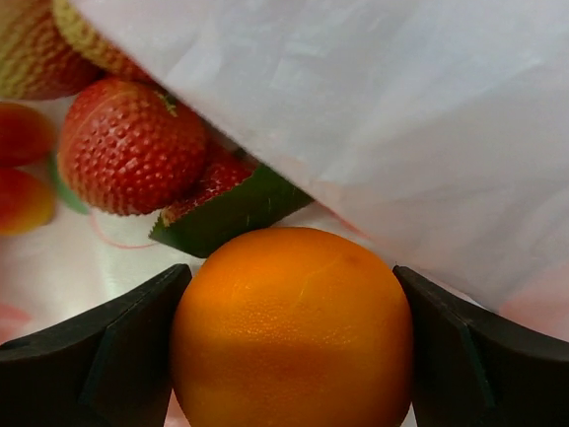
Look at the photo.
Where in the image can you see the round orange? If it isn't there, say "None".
column 292, row 330
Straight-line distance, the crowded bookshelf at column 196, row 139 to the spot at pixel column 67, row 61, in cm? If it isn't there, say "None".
None
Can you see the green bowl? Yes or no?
no
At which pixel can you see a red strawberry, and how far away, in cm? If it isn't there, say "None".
column 131, row 156, 10.5 cm
